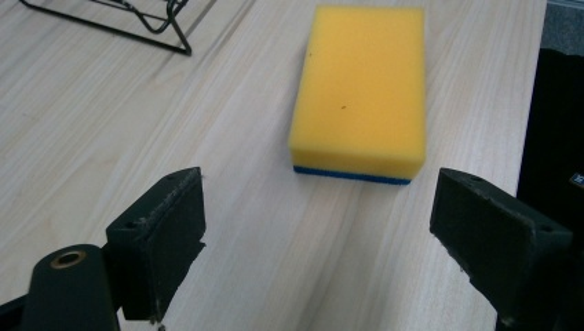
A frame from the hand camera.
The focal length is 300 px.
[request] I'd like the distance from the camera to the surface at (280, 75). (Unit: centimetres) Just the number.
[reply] 21.9
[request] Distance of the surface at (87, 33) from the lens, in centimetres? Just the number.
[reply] 25.9
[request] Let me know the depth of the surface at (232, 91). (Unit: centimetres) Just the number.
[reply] 21.7
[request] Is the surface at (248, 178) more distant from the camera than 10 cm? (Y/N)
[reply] Y
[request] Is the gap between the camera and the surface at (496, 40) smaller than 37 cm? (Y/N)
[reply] Y
